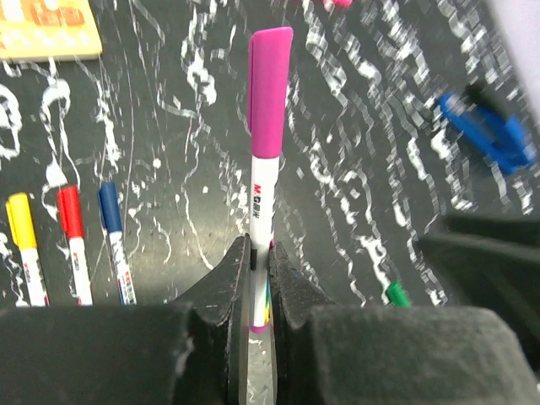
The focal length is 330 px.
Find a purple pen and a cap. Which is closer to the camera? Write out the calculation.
Purple pen: at (268, 44), depth ≈ 9.5 cm
Cap: at (18, 206), depth ≈ 24.1 cm
Comparison: 9.5 < 24.1
Answer: purple pen
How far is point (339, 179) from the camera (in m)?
0.364
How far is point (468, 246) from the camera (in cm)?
16.5
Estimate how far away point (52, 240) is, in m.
0.253
